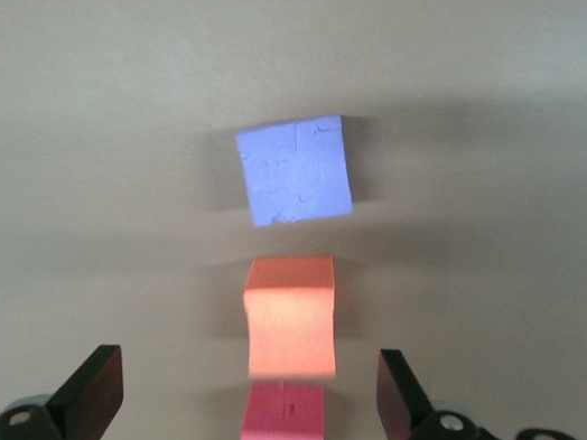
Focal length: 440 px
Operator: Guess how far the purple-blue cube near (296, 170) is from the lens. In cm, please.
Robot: 26.0 centimetres.
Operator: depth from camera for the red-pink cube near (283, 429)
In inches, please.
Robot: 12.6 inches.
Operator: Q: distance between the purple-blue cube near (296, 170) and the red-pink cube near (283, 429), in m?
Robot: 0.193 metres.
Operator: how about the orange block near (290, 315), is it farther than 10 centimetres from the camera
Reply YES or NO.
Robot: YES.
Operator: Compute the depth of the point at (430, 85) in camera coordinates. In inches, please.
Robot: 11.7 inches.
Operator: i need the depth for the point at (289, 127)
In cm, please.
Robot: 25.3 centimetres.
